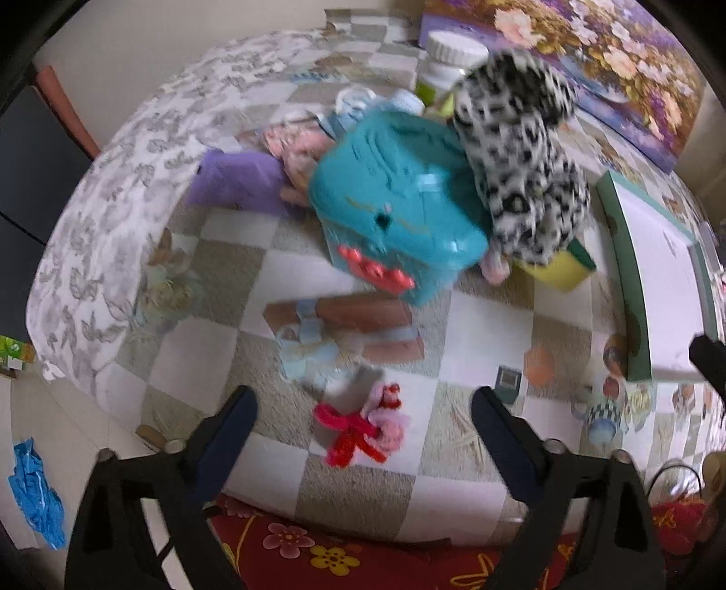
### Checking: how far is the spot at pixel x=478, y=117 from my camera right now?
2.8 inches

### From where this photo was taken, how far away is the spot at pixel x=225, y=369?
6.1 inches

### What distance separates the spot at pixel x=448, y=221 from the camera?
4.0 inches

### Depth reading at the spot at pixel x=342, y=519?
5.1 inches

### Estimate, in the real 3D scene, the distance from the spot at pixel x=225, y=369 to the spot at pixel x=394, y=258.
4.7 inches

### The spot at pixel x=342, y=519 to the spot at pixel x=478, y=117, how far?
8.0 inches

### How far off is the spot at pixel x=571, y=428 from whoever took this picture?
5.4 inches

